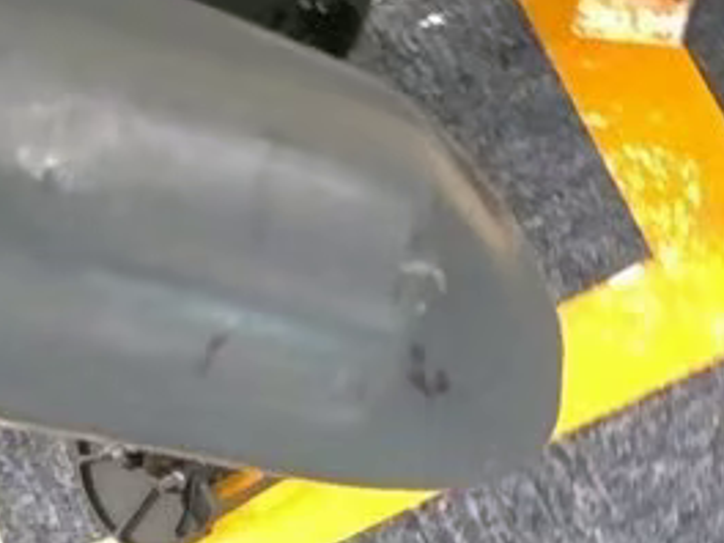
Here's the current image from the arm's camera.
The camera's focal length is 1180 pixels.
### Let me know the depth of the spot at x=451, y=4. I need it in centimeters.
73.3 centimeters.

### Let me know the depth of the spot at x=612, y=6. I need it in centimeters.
70.8 centimeters.

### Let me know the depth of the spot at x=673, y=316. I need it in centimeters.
65.9 centimeters.

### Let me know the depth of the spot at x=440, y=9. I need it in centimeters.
73.4 centimeters.

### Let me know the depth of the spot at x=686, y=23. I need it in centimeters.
69.5 centimeters.

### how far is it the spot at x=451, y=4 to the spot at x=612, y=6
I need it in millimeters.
90 millimeters.

